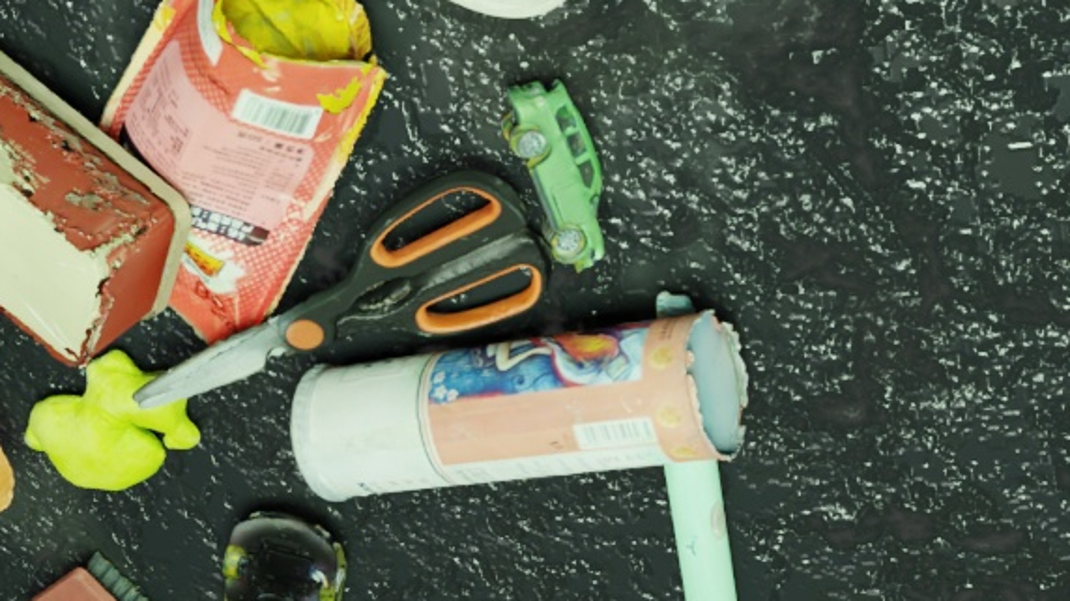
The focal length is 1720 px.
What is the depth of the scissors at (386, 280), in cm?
84.2
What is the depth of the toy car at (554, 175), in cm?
78.5
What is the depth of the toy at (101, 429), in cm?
95.5
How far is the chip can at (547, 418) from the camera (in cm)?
82.8
